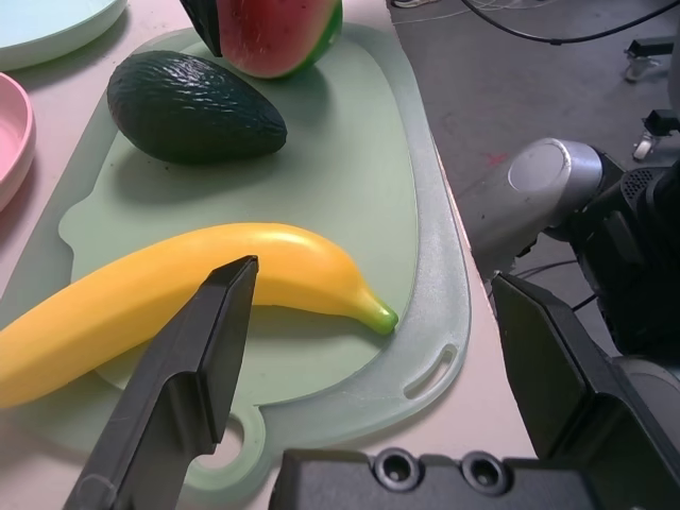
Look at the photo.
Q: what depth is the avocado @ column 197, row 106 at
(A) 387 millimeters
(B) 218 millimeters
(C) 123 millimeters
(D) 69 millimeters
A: B
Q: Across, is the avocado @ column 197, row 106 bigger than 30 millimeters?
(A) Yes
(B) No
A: A
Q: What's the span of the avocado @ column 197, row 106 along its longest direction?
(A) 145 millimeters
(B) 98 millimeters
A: B
